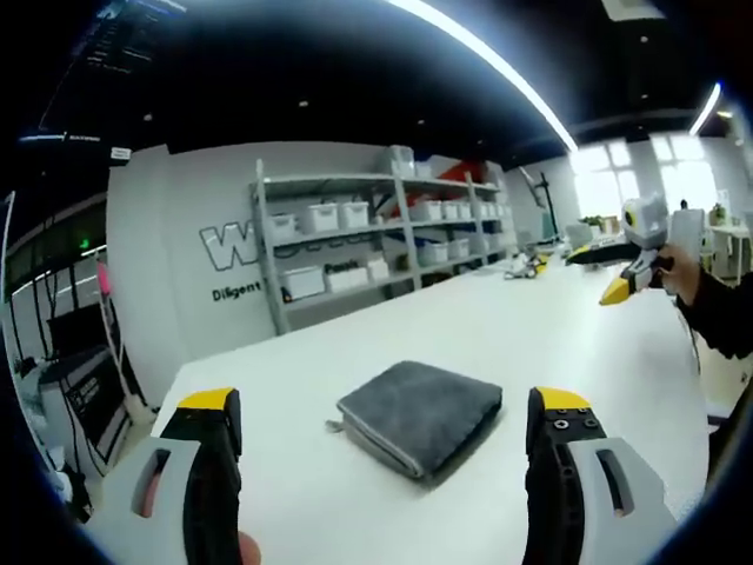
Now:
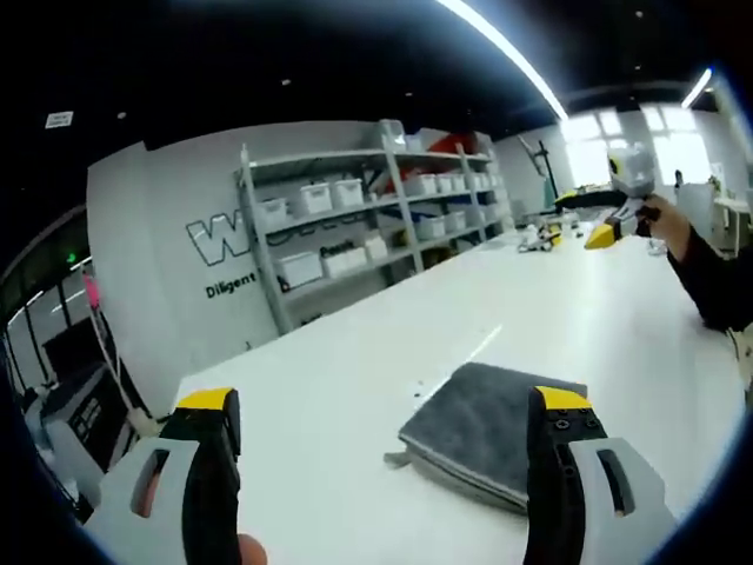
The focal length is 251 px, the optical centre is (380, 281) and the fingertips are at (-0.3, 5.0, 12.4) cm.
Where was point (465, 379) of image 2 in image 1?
[400, 370]
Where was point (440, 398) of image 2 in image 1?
[377, 382]
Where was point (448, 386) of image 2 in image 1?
[386, 374]
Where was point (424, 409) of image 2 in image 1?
[363, 388]
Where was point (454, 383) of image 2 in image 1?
[391, 372]
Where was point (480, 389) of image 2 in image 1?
[409, 377]
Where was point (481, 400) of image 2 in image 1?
[407, 386]
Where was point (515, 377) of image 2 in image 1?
[439, 373]
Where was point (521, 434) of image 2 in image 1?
[428, 413]
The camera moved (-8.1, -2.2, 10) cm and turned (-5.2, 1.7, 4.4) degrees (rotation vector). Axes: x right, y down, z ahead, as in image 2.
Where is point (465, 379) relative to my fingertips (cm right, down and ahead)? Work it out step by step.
In image 1: (400, 370)
Lens distortion: too large to triangulate
Depth by eye ≈ 30.1 cm
Right of the camera ≈ 11.2 cm
Down from the camera ≈ 13.0 cm
From the fingertips = (right, down, depth) - fingertips = (11.2, 13.0, 30.1) - (-0.3, 5.0, 12.4) = (11.5, 8.0, 17.7) cm
If I closed now, would that point be between the fingertips? no
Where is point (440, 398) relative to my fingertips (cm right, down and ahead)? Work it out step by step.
In image 1: (377, 382)
Lens distortion: too large to triangulate
Depth by eye ≈ 28.4 cm
Right of the camera ≈ 7.5 cm
Down from the camera ≈ 14.7 cm
From the fingertips = (right, down, depth) - fingertips = (7.5, 14.7, 28.4) - (-0.3, 5.0, 12.4) = (7.8, 9.7, 16.0) cm
If I closed now, would that point be between the fingertips? no
